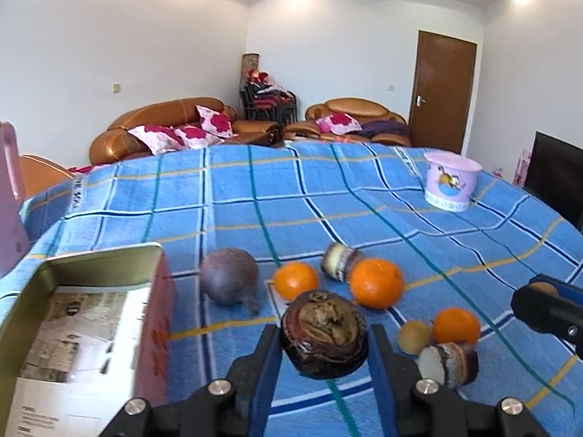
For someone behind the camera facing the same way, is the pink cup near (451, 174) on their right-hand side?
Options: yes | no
yes
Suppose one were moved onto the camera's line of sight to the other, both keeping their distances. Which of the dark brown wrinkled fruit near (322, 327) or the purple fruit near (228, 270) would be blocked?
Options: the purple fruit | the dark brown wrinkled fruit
the purple fruit
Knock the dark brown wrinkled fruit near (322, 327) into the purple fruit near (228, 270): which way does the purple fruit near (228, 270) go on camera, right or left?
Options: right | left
left
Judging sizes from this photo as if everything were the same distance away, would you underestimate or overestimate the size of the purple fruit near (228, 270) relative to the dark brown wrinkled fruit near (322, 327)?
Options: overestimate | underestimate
underestimate
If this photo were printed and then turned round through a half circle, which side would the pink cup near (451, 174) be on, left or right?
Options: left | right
left
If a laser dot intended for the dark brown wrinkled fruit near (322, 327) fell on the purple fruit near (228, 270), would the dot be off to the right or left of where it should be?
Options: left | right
left
